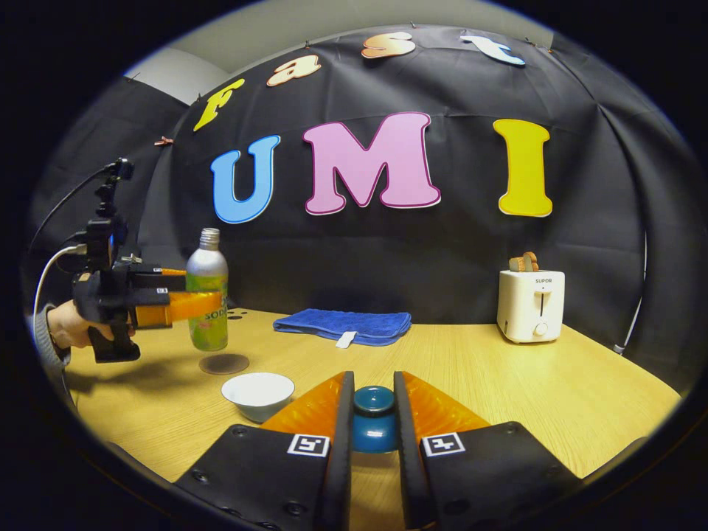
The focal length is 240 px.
what is distance of the folded blue towel at (342, 325) to the camera
1. 42.8 centimetres
2. 61.2 centimetres
3. 29.9 centimetres
4. 87.4 centimetres
Answer: 2
Need depth of point (331, 330) from the camera.
1. 28.1 centimetres
2. 13.5 centimetres
3. 58.5 centimetres
Answer: 3
Let me know the depth of the round brown coaster at (224, 363).
1. 10.0 centimetres
2. 19.2 centimetres
3. 37.0 centimetres
4. 71.2 centimetres
Answer: 3
quick check: the blue teacup lid at (373, 420) or the wooden table at (526, 383) closer to cam?
1. the blue teacup lid
2. the wooden table
Answer: 1
